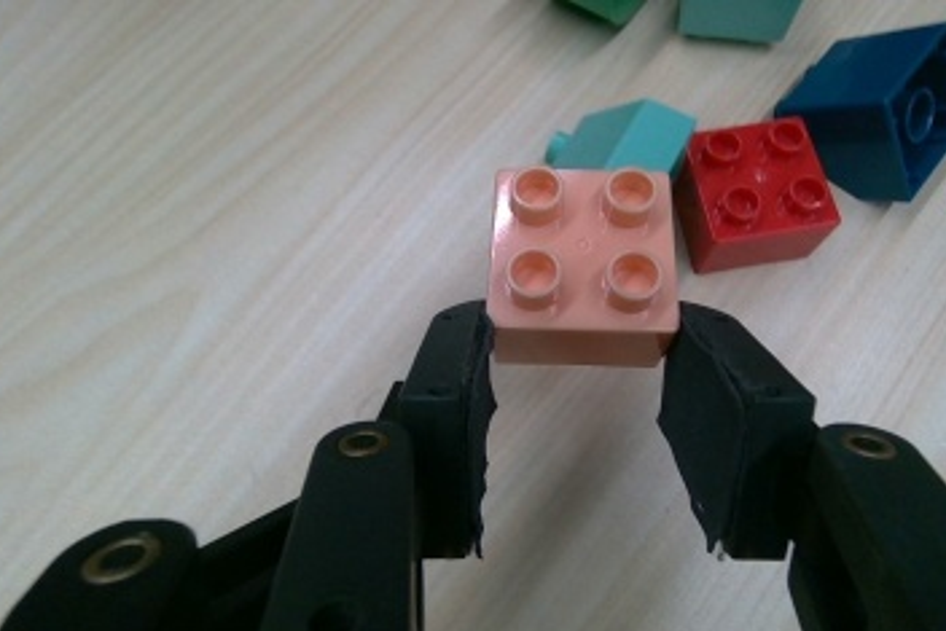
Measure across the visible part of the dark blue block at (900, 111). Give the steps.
True size ~ 4.2 cm
Edges: (833, 44), (944, 155)
Size in pixels = sqrt((944 - 833)**2 + (155 - 44)**2) = 157 px
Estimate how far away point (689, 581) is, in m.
0.132
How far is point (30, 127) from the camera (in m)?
0.179
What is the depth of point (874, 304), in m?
0.152
